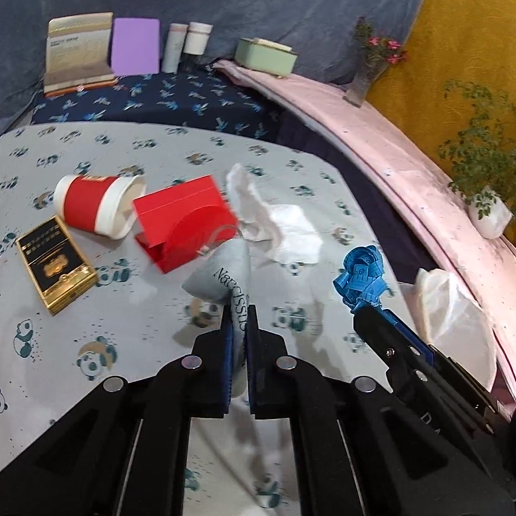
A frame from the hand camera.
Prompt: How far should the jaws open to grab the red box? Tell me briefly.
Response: 94 millimeters or so.

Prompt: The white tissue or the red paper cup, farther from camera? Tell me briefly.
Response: The more distant is the white tissue.

